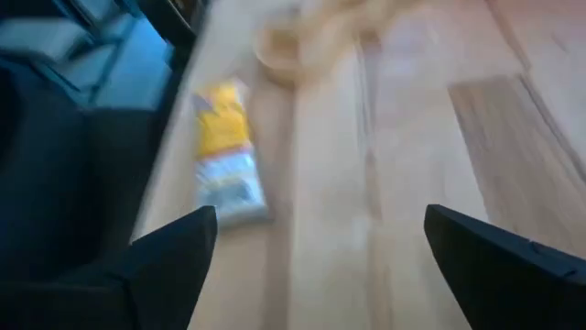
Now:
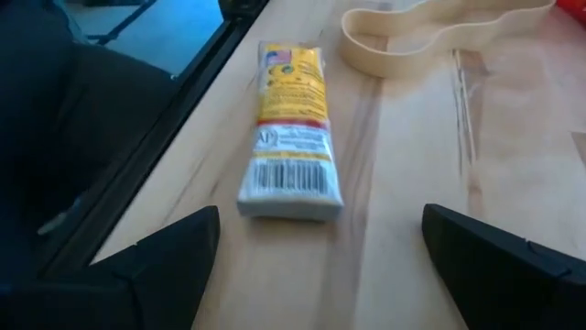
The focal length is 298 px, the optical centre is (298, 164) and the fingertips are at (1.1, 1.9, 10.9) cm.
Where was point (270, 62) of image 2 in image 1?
[201, 110]
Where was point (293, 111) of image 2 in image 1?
[221, 145]
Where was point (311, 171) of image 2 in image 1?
[239, 189]
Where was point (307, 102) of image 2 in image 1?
[229, 135]
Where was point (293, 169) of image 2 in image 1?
[226, 191]
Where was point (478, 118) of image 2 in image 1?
[373, 96]
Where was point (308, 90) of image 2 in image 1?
[229, 125]
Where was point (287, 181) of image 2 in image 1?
[223, 201]
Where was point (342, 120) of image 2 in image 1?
[268, 132]
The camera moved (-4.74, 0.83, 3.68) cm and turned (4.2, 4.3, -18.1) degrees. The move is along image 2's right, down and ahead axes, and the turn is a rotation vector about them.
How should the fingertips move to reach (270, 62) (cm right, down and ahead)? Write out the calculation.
Same point in image 1: (201, 110)
Lens distortion: small
Without the rotation = (201, 110) rotated by (-4.2, -4.3, 18.1) degrees = (196, 100)
Disparity in x = 196 − 270 = -74 px
Pixels from centre = 196 − 298 = -102 px
Depth = (focal length × move right − pixels from centre × move ahead) / disparity = (298 × (-4.74) − (-102) × 3.68) / (-74) = (-1412.52 − (-375.36)) / (-74) = -1037.16 / (-74) = 14.0 cm
Right of the camera = (x − centre x) × depth / focal length = (270 − 298) × 14.0 / 298 = -1.3 cm
Down from the camera = (y − centre y) × depth / focal length = (62 − 164) × 14.0 / 298 = -4.8 cm
Offset = (right, down, depth) − fingertips = (-1.3, -4.8, 14.0) − (1.1, 1.9, 10.9) = (-2.4, -6.7, 3.1) cm
Would the fingertips close on that exact spot? no
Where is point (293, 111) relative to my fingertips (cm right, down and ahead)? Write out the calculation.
Same point in image 1: (221, 145)
Lens distortion: small
Without the rotation = (221, 145) rotated by (-4.2, -4.3, 18.1) degrees = (204, 139)
Disparity in x = 204 − 293 = -89 px
Pixels from centre = 204 − 298 = -94 px
Depth = (focal length × move right − pixels from centre × move ahead) / disparity = (298 × (-4.74) − (-94) × 3.68) / (-89) = (-1412.52 − (-345.92)) / (-89) = -1066.6 / (-89) = 12.0 cm
Right of the camera = (x − centre x) × depth / focal length = (293 − 298) × 12.0 / 298 = -0.2 cm
Down from the camera = (y − centre y) × depth / focal length = (111 − 164) × 12.0 / 298 = -2.1 cm
Offset = (right, down, depth) − fingertips = (-0.2, -2.1, 12.0) − (1.1, 1.9, 10.9) = (-1.3, -4.0, 1.1) cm
Would the fingertips close on that exact spot? no
